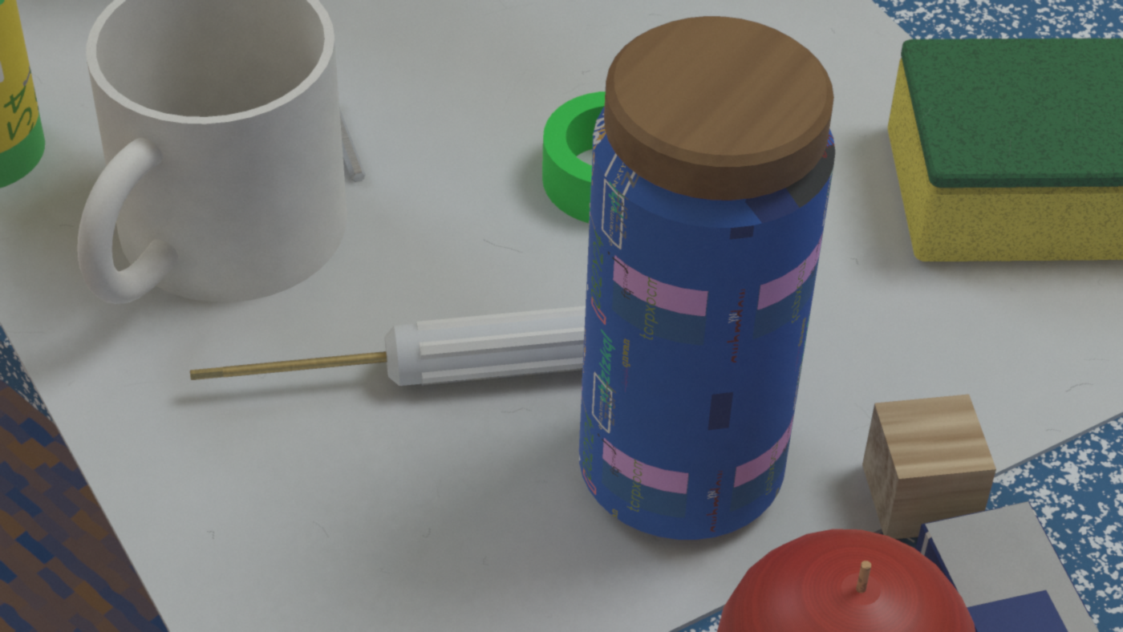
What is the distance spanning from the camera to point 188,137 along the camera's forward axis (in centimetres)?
62.7

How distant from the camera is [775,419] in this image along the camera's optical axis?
1.921 ft

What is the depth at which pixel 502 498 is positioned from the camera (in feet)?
2.057

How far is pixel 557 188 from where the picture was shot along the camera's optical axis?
707 mm

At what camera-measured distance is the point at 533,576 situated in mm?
608

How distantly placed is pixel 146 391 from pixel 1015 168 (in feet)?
0.926

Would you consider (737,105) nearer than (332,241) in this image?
Yes

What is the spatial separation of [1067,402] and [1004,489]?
41 mm

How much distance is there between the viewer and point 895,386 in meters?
0.661

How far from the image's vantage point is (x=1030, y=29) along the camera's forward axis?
787 mm

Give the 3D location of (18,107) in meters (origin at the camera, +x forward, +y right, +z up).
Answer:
(0.698, -0.180, 0.069)

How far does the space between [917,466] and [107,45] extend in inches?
11.04

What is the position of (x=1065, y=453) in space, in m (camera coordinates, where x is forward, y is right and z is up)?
(0.647, 0.154, -0.042)

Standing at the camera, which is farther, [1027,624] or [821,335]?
[821,335]

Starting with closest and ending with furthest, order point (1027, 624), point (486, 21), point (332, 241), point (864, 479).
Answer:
point (1027, 624)
point (864, 479)
point (332, 241)
point (486, 21)

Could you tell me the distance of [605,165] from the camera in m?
0.531

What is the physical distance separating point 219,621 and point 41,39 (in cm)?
27.0
